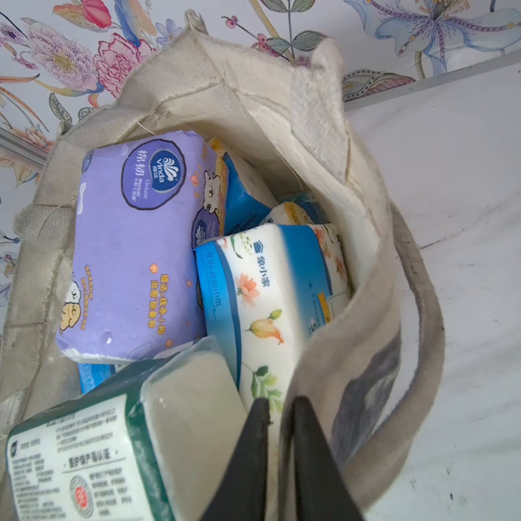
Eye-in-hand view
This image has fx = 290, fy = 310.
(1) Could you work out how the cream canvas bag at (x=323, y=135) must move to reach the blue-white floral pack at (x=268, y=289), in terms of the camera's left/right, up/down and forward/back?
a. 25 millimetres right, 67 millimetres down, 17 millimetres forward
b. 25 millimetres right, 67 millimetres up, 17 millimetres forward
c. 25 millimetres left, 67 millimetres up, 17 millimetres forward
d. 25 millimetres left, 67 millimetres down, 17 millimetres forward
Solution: d.
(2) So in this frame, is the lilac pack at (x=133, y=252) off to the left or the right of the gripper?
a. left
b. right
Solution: a.
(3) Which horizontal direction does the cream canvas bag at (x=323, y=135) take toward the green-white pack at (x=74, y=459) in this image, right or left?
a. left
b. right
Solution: a.
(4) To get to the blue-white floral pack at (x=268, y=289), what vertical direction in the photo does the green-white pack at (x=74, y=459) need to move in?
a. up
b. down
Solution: a.
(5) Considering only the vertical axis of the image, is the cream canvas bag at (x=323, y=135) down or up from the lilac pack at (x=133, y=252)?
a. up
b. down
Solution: a.
